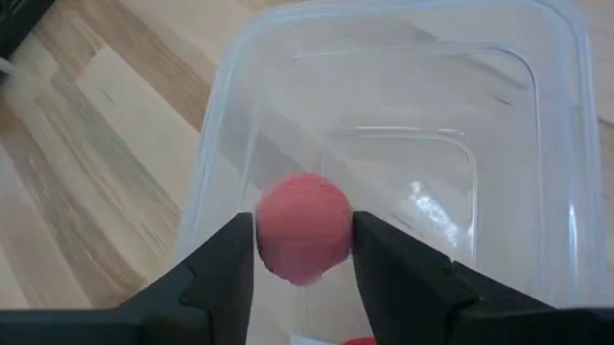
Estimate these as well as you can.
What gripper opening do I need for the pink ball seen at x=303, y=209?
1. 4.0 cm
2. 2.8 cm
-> 2. 2.8 cm
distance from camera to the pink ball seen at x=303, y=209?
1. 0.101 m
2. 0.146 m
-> 1. 0.101 m
